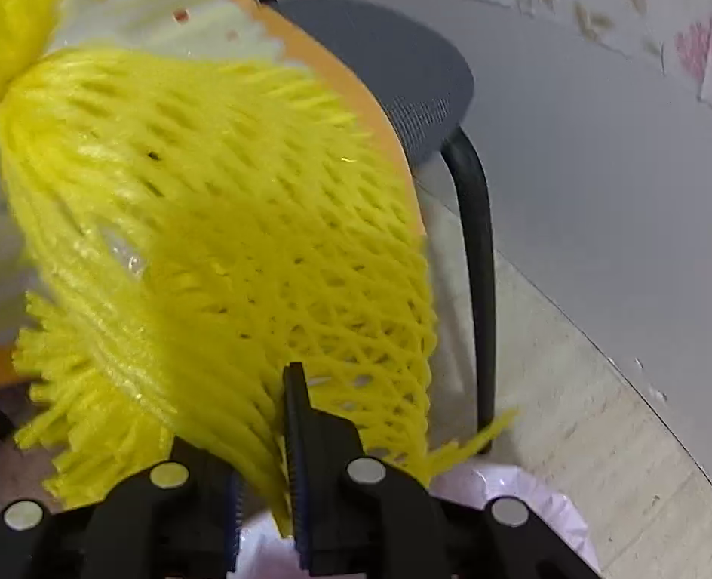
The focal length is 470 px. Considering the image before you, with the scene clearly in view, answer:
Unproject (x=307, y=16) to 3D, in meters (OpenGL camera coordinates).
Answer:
(-0.030, 0.220, -0.330)

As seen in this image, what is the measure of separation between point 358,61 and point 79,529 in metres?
0.261

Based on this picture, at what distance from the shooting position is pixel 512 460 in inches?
21.64

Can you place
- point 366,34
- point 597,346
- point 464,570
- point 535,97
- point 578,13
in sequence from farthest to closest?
point 597,346, point 535,97, point 578,13, point 366,34, point 464,570

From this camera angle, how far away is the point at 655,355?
50.9 centimetres

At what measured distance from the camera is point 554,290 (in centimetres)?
66.3

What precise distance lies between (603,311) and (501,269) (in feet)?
0.657

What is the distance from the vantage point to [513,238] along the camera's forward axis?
2.303 feet

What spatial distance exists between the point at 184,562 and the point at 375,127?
0.642 ft

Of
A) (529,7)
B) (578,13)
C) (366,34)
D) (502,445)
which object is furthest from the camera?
(502,445)

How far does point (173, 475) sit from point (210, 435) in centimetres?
1.4

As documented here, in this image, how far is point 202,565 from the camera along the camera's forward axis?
0.063 metres

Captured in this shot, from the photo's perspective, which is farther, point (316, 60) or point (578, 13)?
point (578, 13)

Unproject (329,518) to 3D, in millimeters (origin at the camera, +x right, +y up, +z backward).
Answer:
(-3, -39, -72)

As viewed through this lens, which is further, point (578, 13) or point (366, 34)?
point (578, 13)

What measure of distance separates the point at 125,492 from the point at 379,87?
0.720ft

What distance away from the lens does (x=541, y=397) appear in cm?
59.4

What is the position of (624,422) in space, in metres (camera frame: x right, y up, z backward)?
(0.380, -0.180, -0.547)

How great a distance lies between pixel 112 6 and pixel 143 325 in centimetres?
48.7

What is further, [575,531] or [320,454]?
[575,531]

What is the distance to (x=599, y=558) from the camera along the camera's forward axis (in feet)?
1.471

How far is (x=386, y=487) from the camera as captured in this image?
0.249 ft

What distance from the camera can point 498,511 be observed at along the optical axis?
7.2 cm
